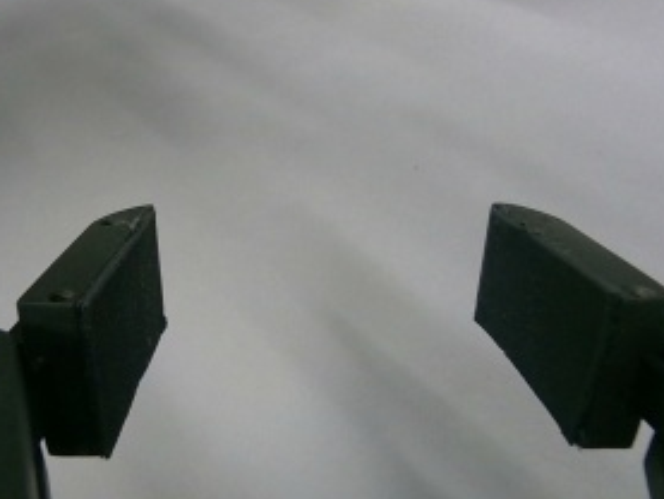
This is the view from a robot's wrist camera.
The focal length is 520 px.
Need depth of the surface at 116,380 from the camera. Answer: About 7.8 centimeters
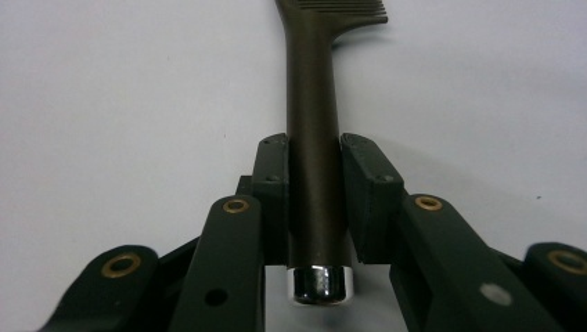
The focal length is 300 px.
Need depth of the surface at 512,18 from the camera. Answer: About 12.8 centimeters
